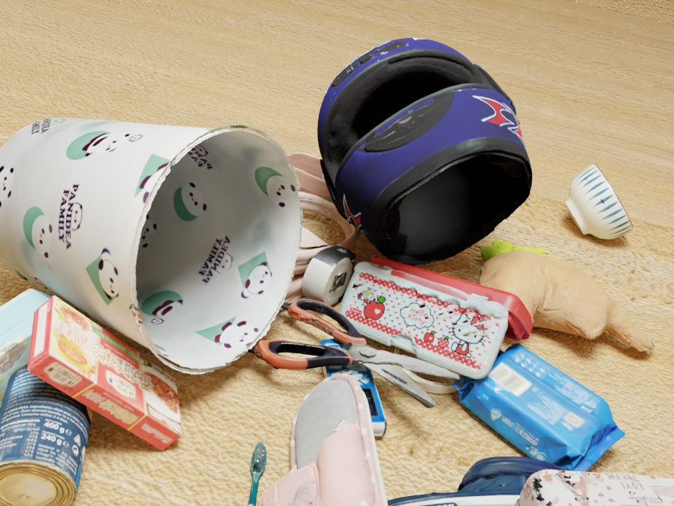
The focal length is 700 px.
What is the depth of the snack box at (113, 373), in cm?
60.5
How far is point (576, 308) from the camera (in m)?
0.815
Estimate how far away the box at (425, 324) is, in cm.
76.8
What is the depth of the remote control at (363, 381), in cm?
71.3
